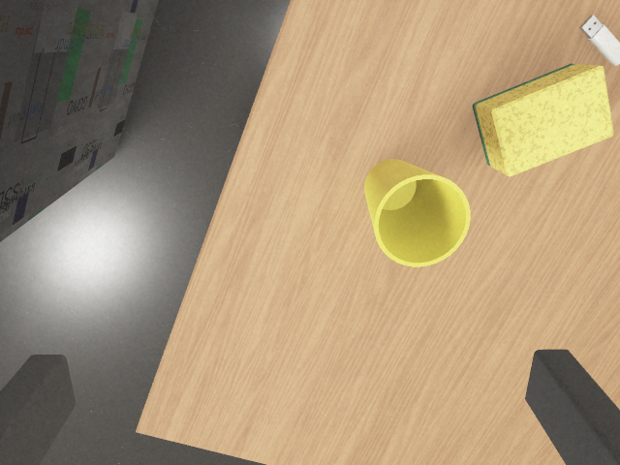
Calculate the distance from the cup located at (416,213) to the sponge located at (544,118). Use centimetres. No need to be exact. Tell me briefly.
approx 12 cm
Tell me how far into the scene the plug located at (602,40) sits, measured from the camera. Use centimetres. No need to be exact. Tell me briefly.
The plug located at (602,40) sits about 39 cm away.
What distance separates the point at (436,437) from the point at (326,79) (centimetres)? No need to be exact. Tell me briefly.
Somewhere around 39 cm.
The point at (436,437) vs the cup located at (416,213), which is nearer the lens? Tell me briefly.
Pretty sure it's the cup located at (416,213).
Which of the point at (161,331) and the sponge located at (544,118) is the camera farther from? Tell me briefly.
The point at (161,331) is the more distant one.
Can you tell how much farther the camera is from the point at (65,274) than from the point at (566,143) (centimetres)? No need to be exact. Tell me briefly.
The point at (65,274) is 99 cm farther back.
Which one is closer up, the point at (104,225) or the point at (326,79)? Tell me briefly.
The point at (326,79) is closer to the camera.
Does the point at (477,240) fall at a range of less than 60 cm from the camera? True or false?
True
